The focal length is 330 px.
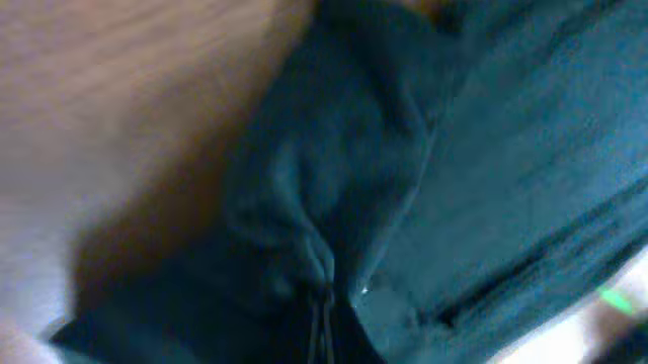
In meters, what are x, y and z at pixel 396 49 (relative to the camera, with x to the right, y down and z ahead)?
(0.030, -0.056, 0.137)

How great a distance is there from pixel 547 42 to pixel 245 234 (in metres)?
0.184

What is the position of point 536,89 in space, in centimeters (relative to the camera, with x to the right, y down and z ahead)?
(11.9, -5.3, 18.4)

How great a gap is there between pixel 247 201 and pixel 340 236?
0.147ft

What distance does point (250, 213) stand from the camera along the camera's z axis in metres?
0.132

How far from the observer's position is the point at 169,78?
0.114 metres

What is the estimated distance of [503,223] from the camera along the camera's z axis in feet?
0.721

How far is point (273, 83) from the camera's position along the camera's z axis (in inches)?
5.06

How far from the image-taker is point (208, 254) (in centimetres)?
13.9

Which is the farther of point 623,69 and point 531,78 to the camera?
point 623,69

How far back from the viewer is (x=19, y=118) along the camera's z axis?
0.102m

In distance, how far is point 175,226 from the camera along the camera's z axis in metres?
0.135

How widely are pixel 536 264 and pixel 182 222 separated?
25.1 cm

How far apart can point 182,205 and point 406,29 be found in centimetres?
11.8

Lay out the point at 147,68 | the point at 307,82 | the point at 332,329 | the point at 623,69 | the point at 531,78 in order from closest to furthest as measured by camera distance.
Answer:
the point at 332,329 < the point at 147,68 < the point at 307,82 < the point at 531,78 < the point at 623,69

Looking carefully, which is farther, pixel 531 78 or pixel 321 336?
pixel 531 78

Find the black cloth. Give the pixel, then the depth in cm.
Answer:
[456,152], 17.9 cm

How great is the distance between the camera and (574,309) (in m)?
0.326
